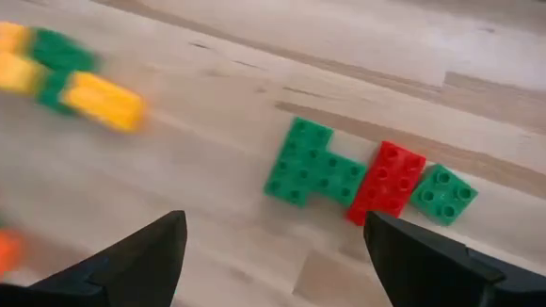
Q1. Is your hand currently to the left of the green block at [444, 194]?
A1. yep

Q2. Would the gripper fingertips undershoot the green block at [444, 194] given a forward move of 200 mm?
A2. nope

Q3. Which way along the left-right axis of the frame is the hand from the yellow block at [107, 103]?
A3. right

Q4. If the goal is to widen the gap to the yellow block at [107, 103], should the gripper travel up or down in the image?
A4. down

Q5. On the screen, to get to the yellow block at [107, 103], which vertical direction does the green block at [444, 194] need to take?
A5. up

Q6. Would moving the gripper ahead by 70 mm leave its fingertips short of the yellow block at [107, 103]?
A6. yep

